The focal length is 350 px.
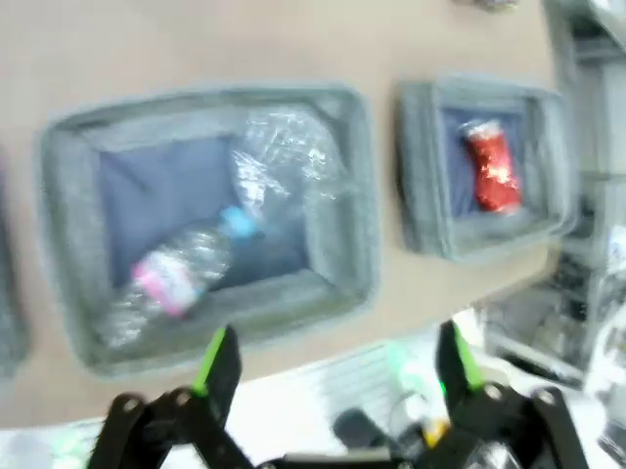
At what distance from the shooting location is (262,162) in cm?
34.5

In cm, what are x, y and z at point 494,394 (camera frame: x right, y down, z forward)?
(5.4, 4.7, 9.2)

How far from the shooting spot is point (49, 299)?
28.0 centimetres

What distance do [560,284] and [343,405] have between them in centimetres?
146.3

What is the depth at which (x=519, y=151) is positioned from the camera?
0.492 metres

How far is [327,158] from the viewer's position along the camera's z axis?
0.356 meters

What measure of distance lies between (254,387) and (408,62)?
536 mm

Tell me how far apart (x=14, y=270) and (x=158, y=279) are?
168 millimetres

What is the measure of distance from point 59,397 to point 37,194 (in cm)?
24.5

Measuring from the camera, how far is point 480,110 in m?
0.448

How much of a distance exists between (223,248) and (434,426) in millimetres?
652

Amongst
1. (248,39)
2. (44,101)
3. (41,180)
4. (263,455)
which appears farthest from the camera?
(263,455)

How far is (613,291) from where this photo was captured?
1.259 meters

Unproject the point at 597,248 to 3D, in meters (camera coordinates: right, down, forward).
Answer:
(1.156, 0.036, 1.139)

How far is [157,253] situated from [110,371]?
4.44 inches

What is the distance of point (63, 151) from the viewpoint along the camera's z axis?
0.243 meters

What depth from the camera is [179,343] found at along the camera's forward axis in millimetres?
312

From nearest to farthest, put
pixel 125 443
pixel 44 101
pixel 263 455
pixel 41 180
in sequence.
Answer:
pixel 125 443
pixel 41 180
pixel 44 101
pixel 263 455

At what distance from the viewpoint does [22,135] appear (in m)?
0.245

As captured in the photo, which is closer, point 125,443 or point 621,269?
point 125,443

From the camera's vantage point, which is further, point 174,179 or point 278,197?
point 278,197

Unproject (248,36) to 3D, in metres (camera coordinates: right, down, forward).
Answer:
(-0.070, -0.209, 0.320)

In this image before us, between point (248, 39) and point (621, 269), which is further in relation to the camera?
point (621, 269)
